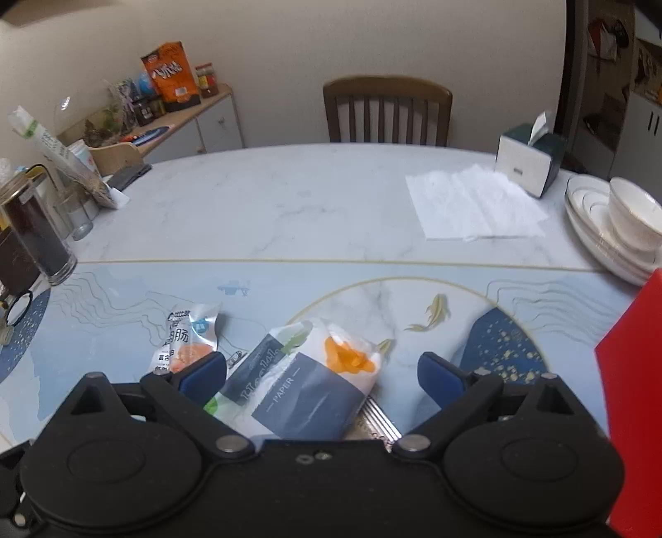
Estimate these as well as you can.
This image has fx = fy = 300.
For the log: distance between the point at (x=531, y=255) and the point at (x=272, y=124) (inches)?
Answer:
It's about 42.1 inches.
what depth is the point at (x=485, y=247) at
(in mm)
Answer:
I'd estimate 300 millimeters.
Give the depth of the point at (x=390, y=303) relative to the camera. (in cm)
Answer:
Somewhere near 26.4 centimeters.
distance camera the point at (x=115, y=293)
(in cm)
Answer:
It's 30.8 centimeters away.
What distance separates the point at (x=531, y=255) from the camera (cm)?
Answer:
Estimated at 28.6 centimeters.
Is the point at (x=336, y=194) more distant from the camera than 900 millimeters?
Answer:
no
